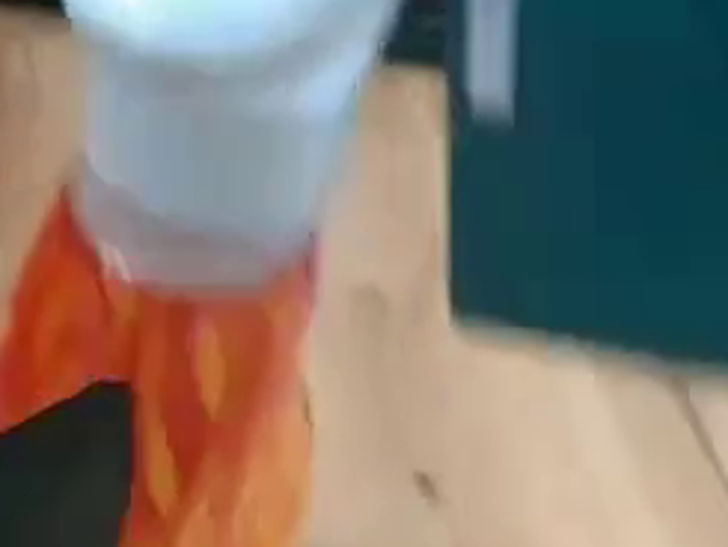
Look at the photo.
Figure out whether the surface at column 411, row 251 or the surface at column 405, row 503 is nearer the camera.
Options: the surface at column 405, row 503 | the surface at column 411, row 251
the surface at column 405, row 503
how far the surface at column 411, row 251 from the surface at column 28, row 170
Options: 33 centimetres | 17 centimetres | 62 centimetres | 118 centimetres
17 centimetres
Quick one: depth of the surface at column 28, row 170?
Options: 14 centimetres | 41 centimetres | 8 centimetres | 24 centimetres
41 centimetres
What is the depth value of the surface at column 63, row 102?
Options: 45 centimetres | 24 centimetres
45 centimetres
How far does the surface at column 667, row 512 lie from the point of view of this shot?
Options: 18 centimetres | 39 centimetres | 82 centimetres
39 centimetres
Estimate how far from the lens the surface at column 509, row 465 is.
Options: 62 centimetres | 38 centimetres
38 centimetres
